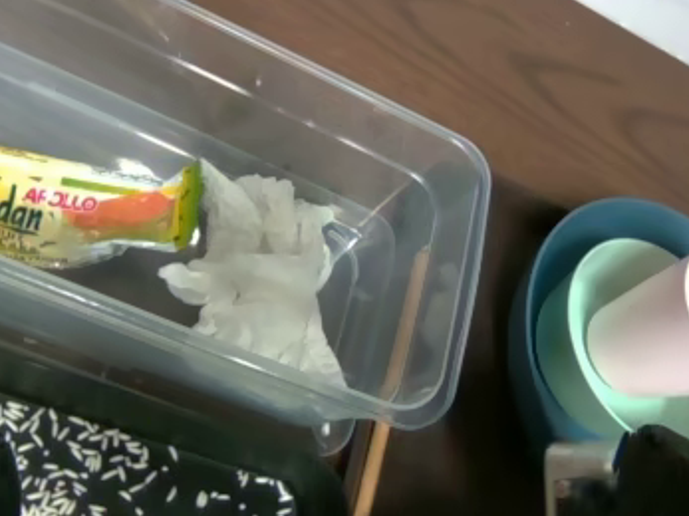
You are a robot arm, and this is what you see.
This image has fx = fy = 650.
Distance of pixel (610, 276) from the lens? Round it.
0.38 meters.
how far between the yellow-green snack wrapper at pixel (52, 203) and the crumpled white napkin at pixel (259, 274)
Round it.
About 0.10 meters apart.
Depth to the yellow-green snack wrapper at pixel (52, 203), please. Round it.
Estimated at 0.30 meters.
Compute the depth of the crumpled white napkin at pixel (259, 274) in camera coordinates. Round it.
Approximately 0.29 meters.
